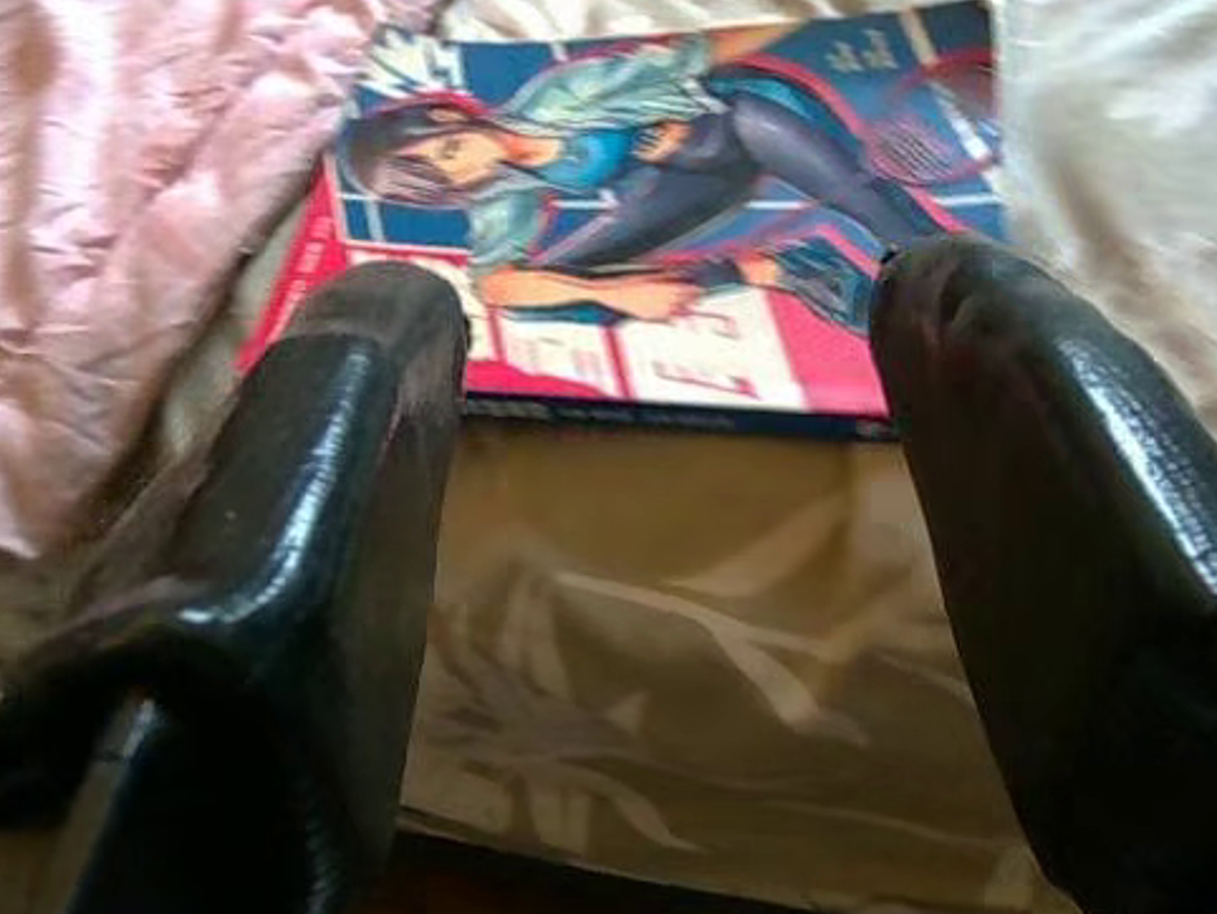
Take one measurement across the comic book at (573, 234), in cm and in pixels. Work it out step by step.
Physical span ≈ 20.8 cm
Edge pixels: (294, 247), (1003, 215)
Apparent span = sqrt((1003 - 294)^2 + (247 - 215)^2) = 710 px
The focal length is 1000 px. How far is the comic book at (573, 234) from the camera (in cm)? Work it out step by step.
Distance from the camera = focal length * physical span / apparent span = 1000 * 20.8 / 710 = 29.3 cm
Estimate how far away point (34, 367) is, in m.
0.289
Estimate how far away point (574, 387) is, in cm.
26.5
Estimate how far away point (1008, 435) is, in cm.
7.1
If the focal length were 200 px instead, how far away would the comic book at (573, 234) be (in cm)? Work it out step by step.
Distance from the camera = focal length * physical span / apparent span = 200 * 20.8 / 710 = 5.9 cm
